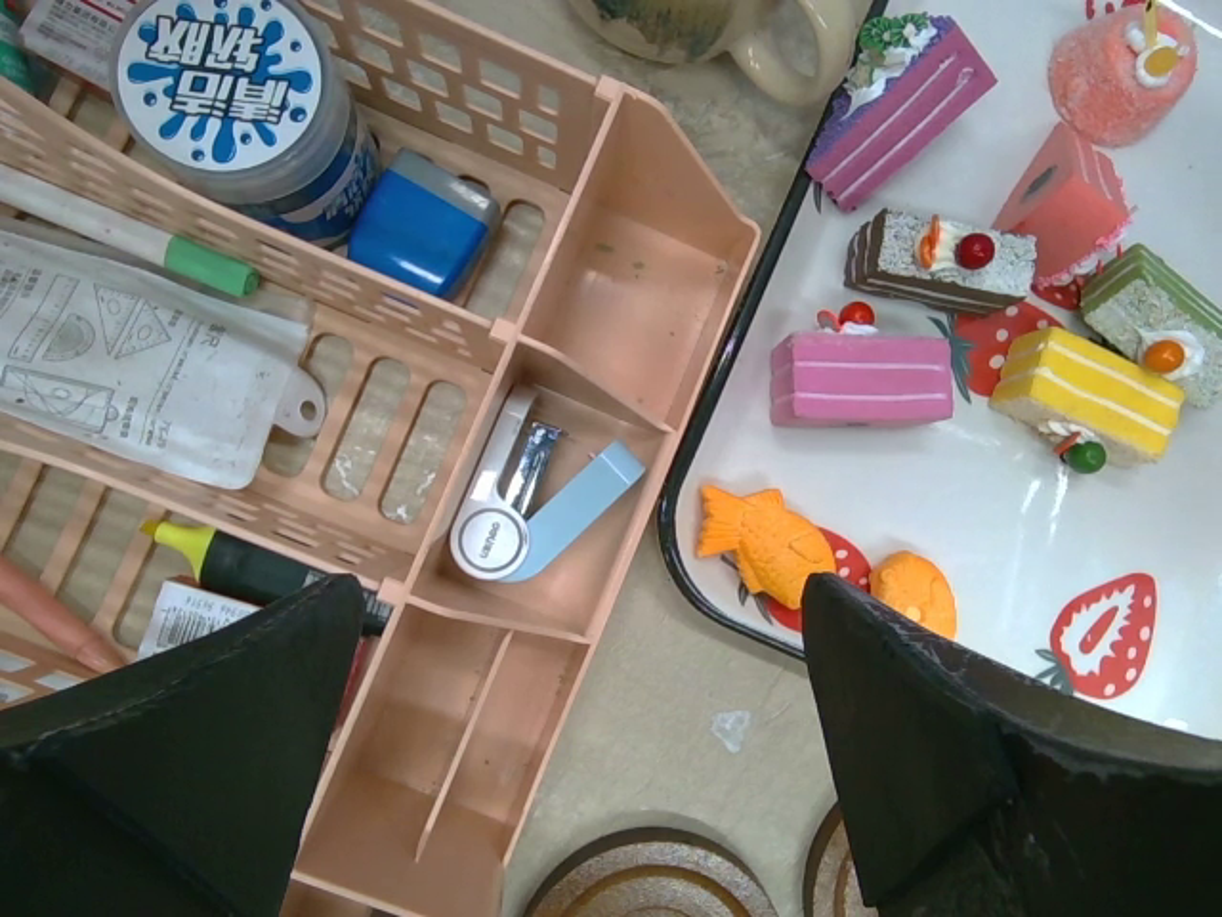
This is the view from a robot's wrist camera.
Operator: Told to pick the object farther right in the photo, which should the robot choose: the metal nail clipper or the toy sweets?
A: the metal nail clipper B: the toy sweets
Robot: B
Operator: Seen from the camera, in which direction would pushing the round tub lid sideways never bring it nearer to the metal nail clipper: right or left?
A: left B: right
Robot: A
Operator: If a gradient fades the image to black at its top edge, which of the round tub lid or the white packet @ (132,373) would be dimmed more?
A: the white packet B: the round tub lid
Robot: B
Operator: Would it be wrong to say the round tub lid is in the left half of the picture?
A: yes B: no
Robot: B
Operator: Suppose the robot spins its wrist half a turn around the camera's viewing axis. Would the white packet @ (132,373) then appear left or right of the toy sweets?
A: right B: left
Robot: A
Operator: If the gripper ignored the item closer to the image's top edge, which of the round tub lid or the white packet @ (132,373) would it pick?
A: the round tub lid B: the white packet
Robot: B
